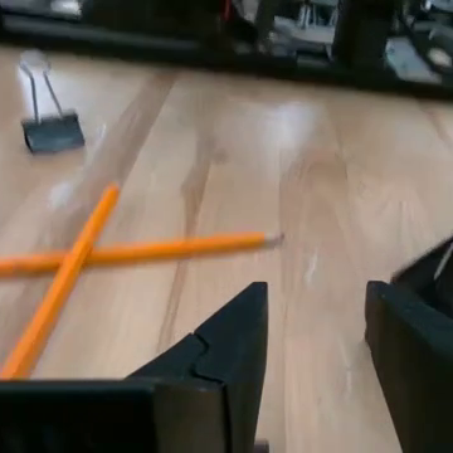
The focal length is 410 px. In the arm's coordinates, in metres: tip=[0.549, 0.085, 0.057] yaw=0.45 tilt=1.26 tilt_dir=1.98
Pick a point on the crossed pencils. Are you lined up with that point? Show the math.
Crossed pencils: at (73, 264)
Going straight down, the gripper lands at: (286, 414)
Error right in the image ≈ -0.095 m
Error up in the image ≈ 0.057 m
Image right, in the arm's axes = (cos(yaw), sin(yaw)) = (cos(0.45), sin(0.45)) = (0.900, 0.435)
Image up, in the arm's axes = (-sin(yaw), cos(yaw)) = (-0.435, 0.900)
Move = error right · image right + error up · image up = -0.095 · (0.900, 0.435) + 0.057 · (-0.435, 0.900) = (-0.110, 0.010) m
Target = tip + move = (0.549, 0.085) + (-0.110, 0.010) = (0.439, 0.095) m
Distance to move = √((-0.110)² + 0.010²) = 0.110 m
Lined up (within 0.02 m)? 0.110 ≥ 0.02, so no
